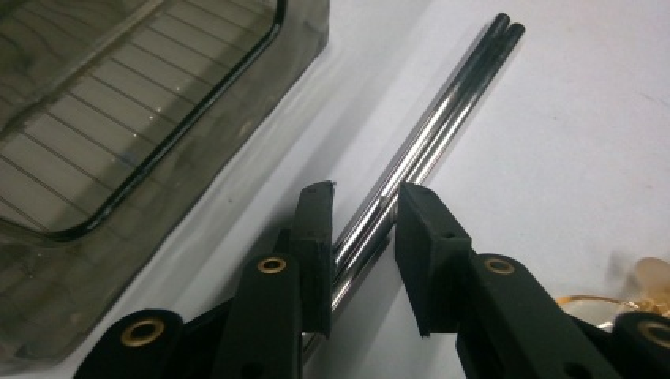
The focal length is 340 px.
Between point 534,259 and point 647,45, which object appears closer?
point 534,259

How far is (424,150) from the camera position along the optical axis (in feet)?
0.42

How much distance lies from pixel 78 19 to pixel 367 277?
0.529ft

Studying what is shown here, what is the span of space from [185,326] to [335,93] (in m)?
0.10

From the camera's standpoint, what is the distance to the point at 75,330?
0.09m

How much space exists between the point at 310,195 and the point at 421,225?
30 mm

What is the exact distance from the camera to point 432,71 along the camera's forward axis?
0.466ft

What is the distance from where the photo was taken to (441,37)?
150 millimetres

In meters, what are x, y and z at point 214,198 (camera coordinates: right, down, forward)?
(-0.042, 0.003, 0.118)

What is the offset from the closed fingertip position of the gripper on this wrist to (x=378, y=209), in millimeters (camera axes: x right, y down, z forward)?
(5, -1, -1)

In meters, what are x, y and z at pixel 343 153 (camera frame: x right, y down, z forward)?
(0.003, -0.013, 0.126)

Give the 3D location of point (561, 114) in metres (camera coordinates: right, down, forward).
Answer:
(0.090, -0.030, 0.136)

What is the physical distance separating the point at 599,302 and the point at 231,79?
0.430 feet

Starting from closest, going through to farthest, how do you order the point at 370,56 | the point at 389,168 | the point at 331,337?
the point at 331,337 → the point at 389,168 → the point at 370,56

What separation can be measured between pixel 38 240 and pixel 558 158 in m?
0.16

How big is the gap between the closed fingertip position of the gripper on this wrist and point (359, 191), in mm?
9

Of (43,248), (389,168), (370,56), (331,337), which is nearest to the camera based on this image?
(43,248)

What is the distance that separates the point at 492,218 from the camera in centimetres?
11.8

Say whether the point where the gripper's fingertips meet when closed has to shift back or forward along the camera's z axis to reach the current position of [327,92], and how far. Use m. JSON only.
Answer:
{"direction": "forward", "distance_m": 0.023}

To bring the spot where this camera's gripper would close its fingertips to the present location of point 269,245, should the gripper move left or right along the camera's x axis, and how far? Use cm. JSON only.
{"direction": "left", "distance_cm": 3.1}

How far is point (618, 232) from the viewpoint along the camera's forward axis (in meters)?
0.12

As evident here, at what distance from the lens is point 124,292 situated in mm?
104

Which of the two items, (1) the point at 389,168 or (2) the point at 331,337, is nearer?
(2) the point at 331,337

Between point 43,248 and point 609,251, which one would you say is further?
point 609,251

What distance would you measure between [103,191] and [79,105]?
4.0 cm

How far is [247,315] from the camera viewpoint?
0.06 meters

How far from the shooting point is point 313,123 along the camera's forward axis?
0.13 metres
